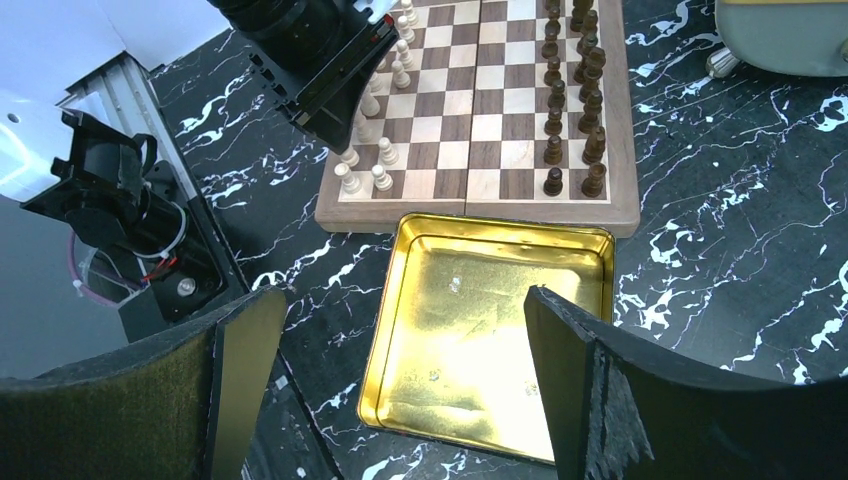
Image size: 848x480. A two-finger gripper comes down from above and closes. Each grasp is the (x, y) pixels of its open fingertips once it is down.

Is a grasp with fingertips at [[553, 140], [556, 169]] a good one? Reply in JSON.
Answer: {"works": true}

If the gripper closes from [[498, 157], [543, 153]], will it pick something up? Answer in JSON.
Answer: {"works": false, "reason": "finger_hits_object"}

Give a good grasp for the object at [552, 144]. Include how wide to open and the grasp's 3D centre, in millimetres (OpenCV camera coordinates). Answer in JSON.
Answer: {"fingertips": [[541, 144], [564, 166]], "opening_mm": 30, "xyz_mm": [112, -78, 379]}

